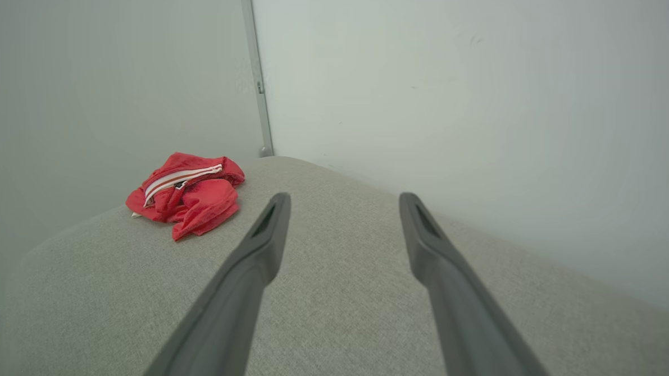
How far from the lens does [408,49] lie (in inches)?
21.31

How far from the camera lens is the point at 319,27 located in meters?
0.677

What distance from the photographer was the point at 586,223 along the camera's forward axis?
0.430 metres

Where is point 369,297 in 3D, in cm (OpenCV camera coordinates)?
(3.7, 11.4, 28.6)

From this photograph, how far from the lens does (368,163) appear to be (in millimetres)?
712

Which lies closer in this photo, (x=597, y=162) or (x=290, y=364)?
(x=290, y=364)

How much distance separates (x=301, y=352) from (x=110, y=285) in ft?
0.801

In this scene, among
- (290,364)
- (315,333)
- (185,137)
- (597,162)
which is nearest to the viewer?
(290,364)

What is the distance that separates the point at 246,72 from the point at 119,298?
74.9cm

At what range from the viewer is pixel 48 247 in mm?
385

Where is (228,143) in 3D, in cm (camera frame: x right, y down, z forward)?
(-34.6, -14.8, 90.5)

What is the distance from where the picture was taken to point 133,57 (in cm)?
65.6

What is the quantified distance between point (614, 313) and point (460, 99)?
38.8 cm

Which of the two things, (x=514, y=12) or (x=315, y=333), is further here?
(x=514, y=12)

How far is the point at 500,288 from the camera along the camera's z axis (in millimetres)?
297

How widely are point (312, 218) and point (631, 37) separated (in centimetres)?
50.2

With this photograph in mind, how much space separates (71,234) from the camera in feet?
1.341

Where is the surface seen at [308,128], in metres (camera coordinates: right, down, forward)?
(-0.078, -0.183, 0.833)

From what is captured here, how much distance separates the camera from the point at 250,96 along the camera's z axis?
2.956ft

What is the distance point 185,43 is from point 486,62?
73.0cm

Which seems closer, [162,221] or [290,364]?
[290,364]

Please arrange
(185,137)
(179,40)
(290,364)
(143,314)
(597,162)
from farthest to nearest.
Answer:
(185,137) → (179,40) → (597,162) → (143,314) → (290,364)

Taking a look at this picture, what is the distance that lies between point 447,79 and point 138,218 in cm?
58.5
